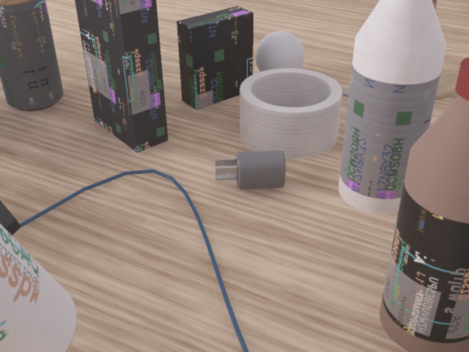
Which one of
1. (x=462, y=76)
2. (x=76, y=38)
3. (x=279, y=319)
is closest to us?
(x=462, y=76)

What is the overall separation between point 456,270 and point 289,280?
0.416ft

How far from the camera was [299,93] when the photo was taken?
587mm

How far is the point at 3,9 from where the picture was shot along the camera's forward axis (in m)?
0.55

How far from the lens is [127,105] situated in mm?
521

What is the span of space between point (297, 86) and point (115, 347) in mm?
331

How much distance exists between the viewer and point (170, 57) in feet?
2.41

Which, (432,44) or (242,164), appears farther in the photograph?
(242,164)

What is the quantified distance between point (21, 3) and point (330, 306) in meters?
0.41

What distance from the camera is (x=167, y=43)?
30.46 inches

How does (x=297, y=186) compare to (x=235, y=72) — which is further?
(x=235, y=72)

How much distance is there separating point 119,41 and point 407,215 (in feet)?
0.96

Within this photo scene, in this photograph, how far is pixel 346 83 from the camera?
0.67m

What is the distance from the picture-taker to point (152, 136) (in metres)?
0.55

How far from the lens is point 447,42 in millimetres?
769

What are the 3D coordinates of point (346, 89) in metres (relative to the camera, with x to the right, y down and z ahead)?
(0.127, -0.098, 0.653)

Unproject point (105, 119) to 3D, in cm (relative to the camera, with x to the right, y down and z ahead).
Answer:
(-12.7, -5.6, 57.1)
